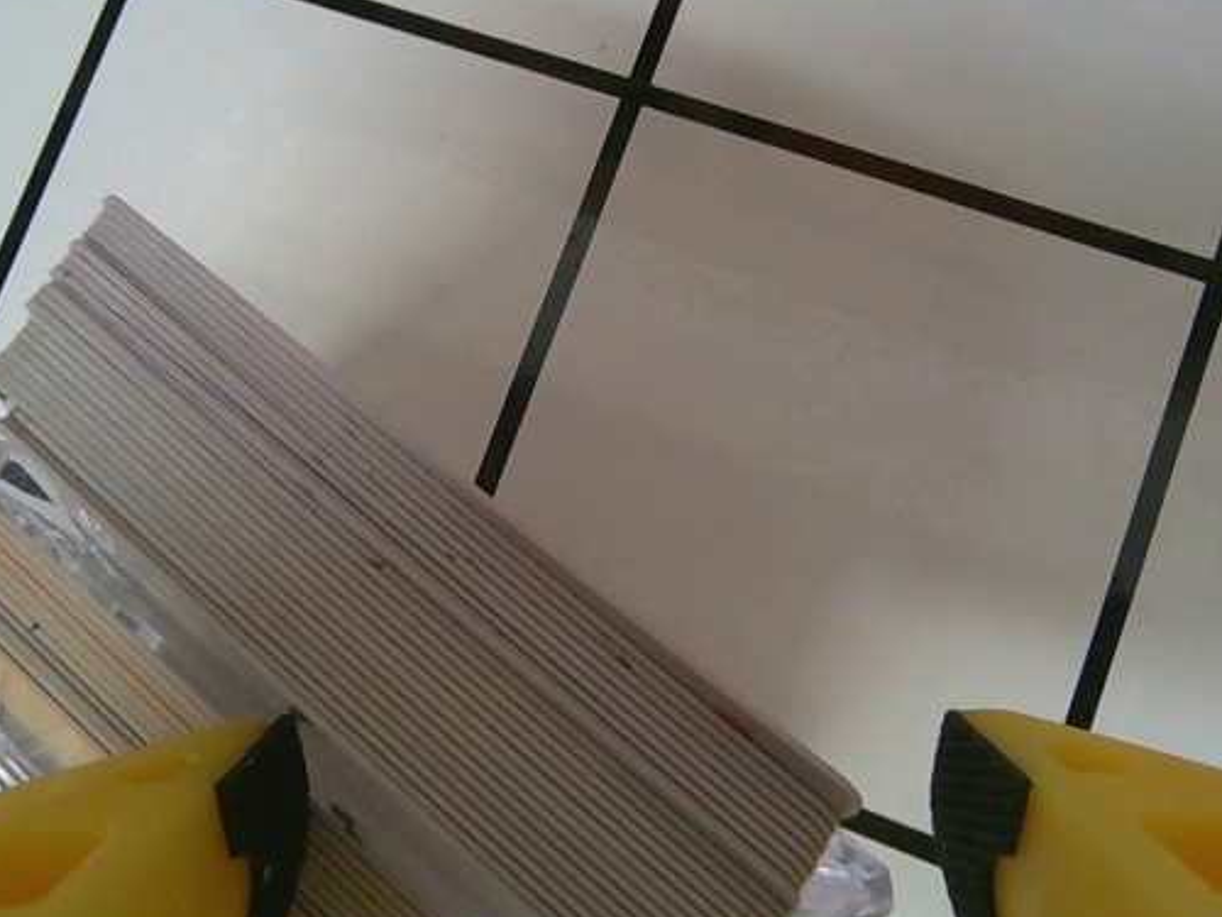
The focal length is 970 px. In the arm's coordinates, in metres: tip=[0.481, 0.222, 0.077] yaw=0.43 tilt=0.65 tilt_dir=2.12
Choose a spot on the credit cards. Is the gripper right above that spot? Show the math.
Credit cards: pixel (404, 624)
Spot straight below the gripper: (616, 767)
Error right in the image ~ -0.016 m
Error up in the image ~ 0.014 m
Image right, in the arm's axes = (cos(yaw), sin(yaw)) = (cos(0.43), sin(0.43)) = (0.909, 0.417)
Image up, in the arm's axes = (-sin(yaw), cos(yaw)) = (-0.417, 0.909)
Move = error right * image right + error up * image up = -0.016 * (0.909, 0.417) + 0.014 * (-0.417, 0.909) = (-0.020, 0.006) m
Goal = tip + move = (0.481, 0.222) + (-0.020, 0.006) = (0.461, 0.228) m
Distance to move = sqrt((-0.020)**2 + 0.006**2) = 0.021 m
Lined up (within 0.02 m)? 0.021 >= 0.02, so no
